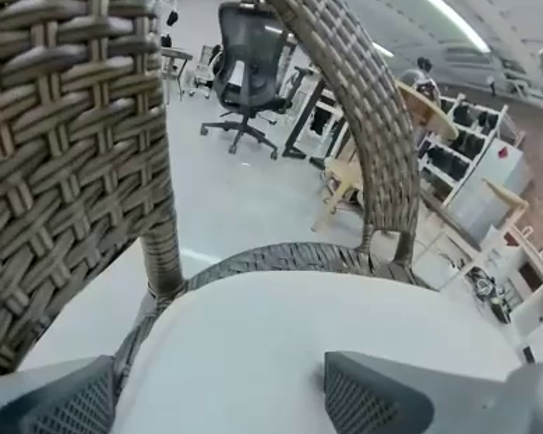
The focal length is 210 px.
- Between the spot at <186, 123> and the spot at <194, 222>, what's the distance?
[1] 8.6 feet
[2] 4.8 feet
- [2]
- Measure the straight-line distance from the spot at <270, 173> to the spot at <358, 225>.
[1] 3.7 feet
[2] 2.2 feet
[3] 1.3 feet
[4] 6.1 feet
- [2]
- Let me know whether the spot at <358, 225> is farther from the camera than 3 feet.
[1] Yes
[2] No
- [1]
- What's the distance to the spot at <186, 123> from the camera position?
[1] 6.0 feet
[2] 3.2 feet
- [1]
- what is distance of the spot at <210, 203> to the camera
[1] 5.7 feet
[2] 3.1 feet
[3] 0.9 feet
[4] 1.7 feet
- [2]
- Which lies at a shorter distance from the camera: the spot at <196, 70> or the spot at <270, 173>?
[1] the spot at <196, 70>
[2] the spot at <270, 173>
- [2]
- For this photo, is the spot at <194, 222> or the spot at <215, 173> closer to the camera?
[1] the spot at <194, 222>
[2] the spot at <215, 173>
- [1]
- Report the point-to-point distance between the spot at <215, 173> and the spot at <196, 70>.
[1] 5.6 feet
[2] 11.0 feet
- [2]
